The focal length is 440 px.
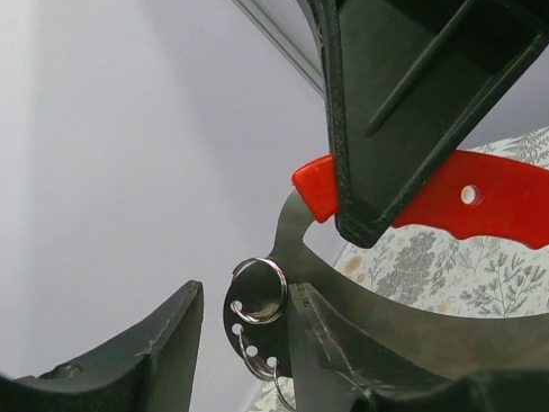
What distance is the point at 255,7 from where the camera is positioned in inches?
35.09

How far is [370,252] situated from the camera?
32.42 inches

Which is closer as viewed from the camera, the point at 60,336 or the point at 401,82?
the point at 401,82

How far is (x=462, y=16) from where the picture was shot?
0.430 feet

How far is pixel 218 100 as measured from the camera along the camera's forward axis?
84.4 cm

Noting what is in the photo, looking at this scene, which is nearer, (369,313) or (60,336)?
(369,313)

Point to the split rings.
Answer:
(259,298)

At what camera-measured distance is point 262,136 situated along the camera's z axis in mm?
882

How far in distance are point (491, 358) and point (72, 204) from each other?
0.672 metres

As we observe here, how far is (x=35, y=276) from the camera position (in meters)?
0.644

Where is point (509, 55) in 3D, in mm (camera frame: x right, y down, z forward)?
(68, -43, 132)

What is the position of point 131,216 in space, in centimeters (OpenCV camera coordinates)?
(-24.3, 1.8, 73.1)

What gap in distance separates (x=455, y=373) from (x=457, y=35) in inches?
4.22

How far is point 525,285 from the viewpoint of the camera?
1.726 ft

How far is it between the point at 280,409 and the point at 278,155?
476 mm

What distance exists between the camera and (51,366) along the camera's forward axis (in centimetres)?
63.7

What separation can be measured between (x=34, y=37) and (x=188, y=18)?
275 millimetres
